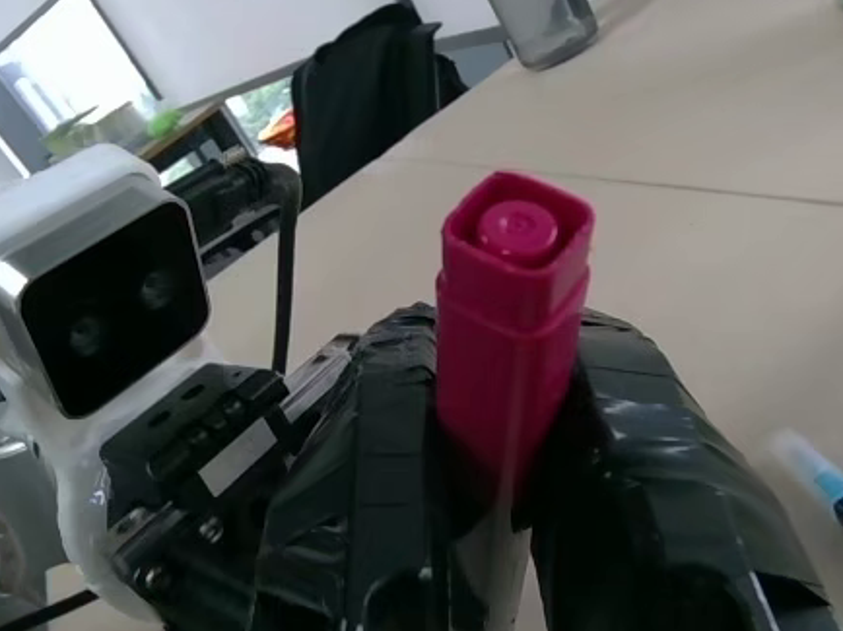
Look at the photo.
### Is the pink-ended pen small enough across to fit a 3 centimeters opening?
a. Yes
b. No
a

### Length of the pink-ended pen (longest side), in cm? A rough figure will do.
3 centimeters

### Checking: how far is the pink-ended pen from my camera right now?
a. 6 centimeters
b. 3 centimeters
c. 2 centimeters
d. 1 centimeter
a

